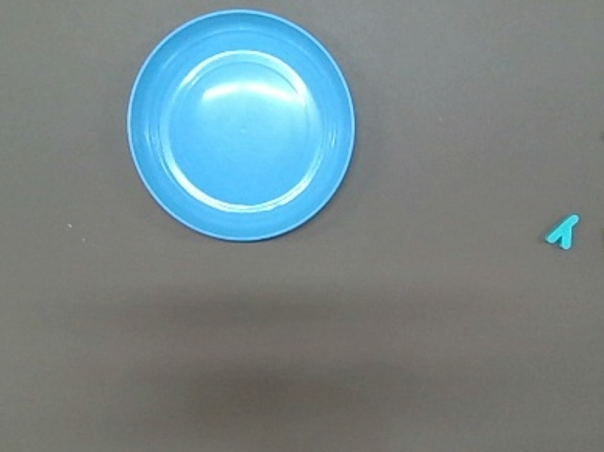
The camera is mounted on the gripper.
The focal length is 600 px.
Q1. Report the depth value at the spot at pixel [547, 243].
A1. Approximately 56.3 centimetres

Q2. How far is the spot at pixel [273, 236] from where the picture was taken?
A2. Approximately 53.7 centimetres

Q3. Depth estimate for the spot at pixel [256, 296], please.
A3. Approximately 56.6 centimetres

